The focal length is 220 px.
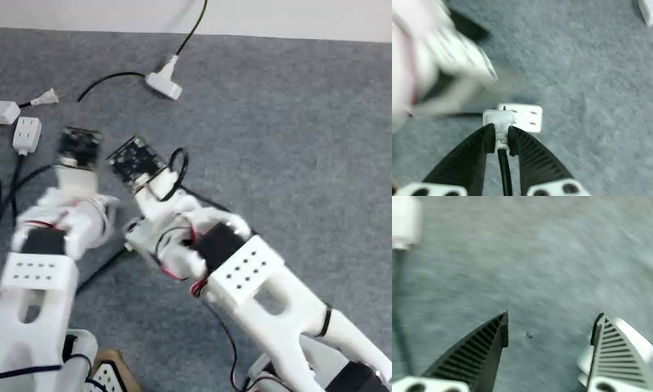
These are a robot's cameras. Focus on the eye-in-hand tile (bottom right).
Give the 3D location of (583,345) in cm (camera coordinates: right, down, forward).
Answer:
(5.1, 4.3, 18.8)

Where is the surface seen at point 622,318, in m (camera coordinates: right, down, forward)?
(0.084, 0.020, 0.190)

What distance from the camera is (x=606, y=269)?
0.20m

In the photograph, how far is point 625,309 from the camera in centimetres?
19.1

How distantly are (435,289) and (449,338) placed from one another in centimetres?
4.9

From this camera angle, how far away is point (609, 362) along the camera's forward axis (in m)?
0.09

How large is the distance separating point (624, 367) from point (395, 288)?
8.01 inches

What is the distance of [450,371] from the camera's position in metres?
0.09

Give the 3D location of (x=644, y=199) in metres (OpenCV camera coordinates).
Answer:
(0.116, -0.090, 0.213)

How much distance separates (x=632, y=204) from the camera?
21.3cm

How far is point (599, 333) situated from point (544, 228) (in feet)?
0.43

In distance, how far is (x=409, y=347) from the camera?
19.6cm

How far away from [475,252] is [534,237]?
59mm

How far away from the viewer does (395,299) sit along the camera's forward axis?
0.678ft

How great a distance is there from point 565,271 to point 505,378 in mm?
106

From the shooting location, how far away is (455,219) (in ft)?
0.72

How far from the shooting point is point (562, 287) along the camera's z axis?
0.20m

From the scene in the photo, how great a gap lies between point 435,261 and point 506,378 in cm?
12.6
